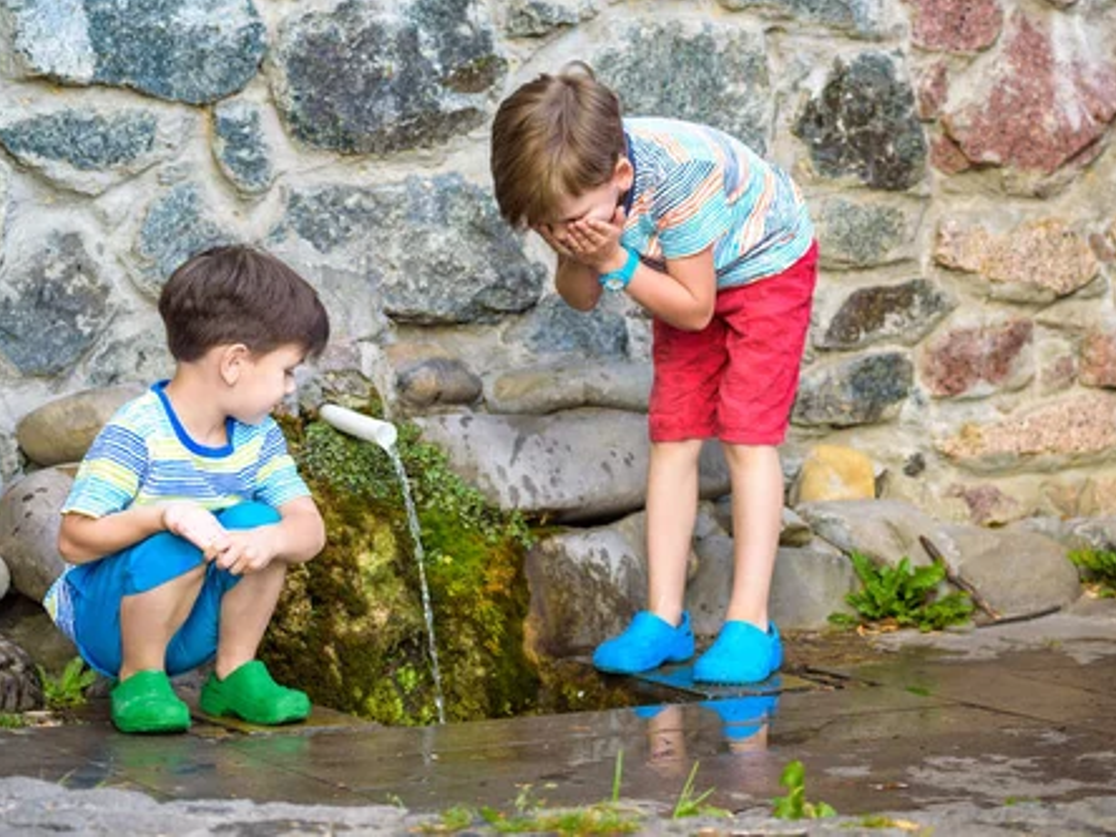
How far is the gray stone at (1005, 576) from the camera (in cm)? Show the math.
Edge pixels: (956, 568), (1079, 574)
Actual span ≈ 30.1 cm
Span in pixels = √((1079 - 956)² + (574 - 568)²) = 123 px
Focal length ≈ 1900 px
Distance from the camera = focal length · actual span / span in pixels = 1900 · 30.1 / 123 = 465.0 cm
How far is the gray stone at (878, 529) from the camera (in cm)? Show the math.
Edge pixels: (796, 508), (960, 563)
Actual span ≈ 41.8 cm
Span in pixels = √((960 - 796)² + (563 - 508)²) = 173 px
Distance from the camera = focal length · actual span / span in pixels = 1900 · 41.8 / 173 = 459.1 cm
